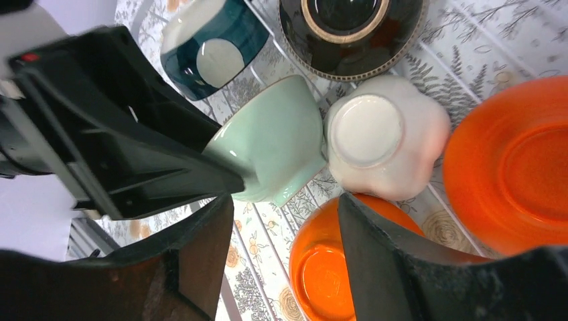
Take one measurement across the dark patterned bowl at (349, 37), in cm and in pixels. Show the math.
True size ≈ 9.0 cm
Edge pixels: (287, 40), (415, 40)
Size in pixels = 415 − 287 = 128 px
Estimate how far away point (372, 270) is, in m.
0.090
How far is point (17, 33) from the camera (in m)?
0.145
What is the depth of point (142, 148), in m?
0.167
